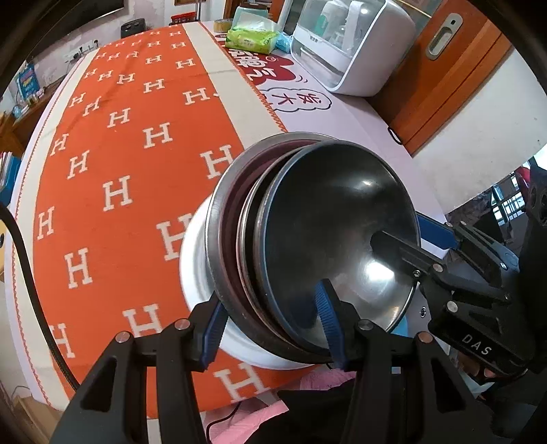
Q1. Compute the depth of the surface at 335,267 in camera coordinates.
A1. 12.7 centimetres

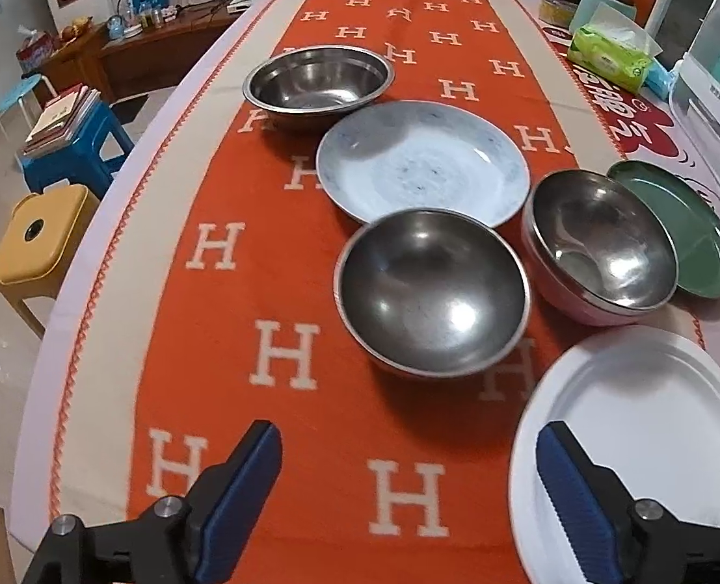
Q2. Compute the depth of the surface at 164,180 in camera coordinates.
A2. 35.7 centimetres

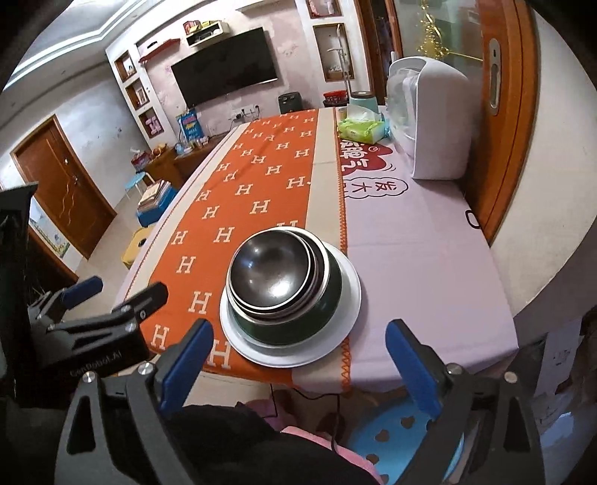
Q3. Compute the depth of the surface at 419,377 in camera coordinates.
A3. 7.5 centimetres

